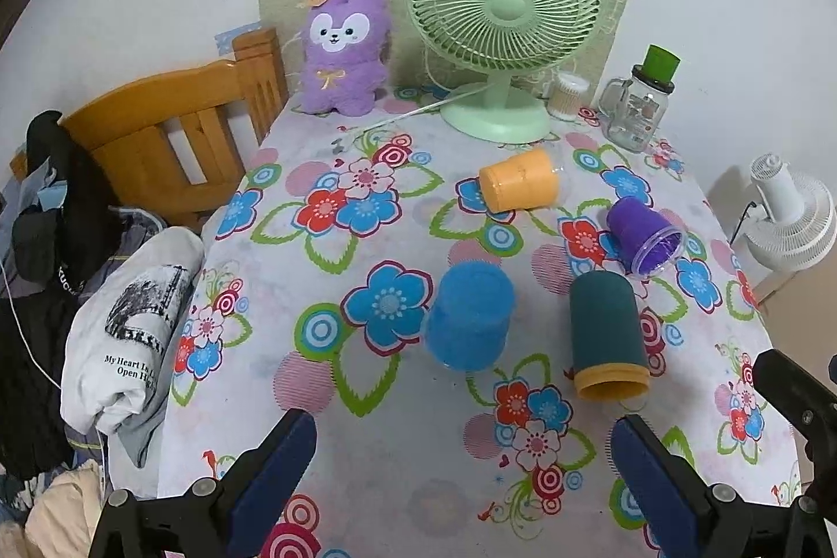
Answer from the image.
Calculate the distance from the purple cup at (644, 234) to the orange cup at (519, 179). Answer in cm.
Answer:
14.5 centimeters.
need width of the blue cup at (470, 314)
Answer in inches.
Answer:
2.2 inches.
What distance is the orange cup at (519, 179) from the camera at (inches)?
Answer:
13.9 inches.
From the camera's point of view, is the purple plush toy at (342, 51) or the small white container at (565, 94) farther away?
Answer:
The small white container.
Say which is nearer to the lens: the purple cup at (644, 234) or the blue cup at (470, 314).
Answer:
The blue cup.
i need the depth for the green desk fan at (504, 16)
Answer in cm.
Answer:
27.3 centimeters.
